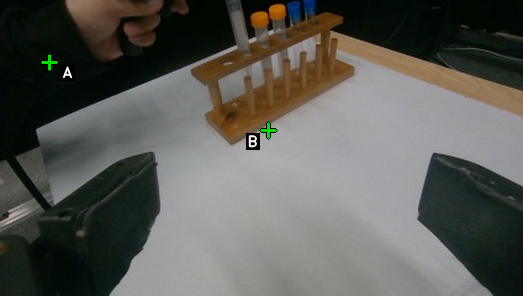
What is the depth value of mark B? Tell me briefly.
Seen from the camera, mark B lies at a depth of 0.361 m.
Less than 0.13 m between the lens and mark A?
no
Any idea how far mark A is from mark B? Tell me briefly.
The straight-line distance between mark A and mark B is 0.256 m.
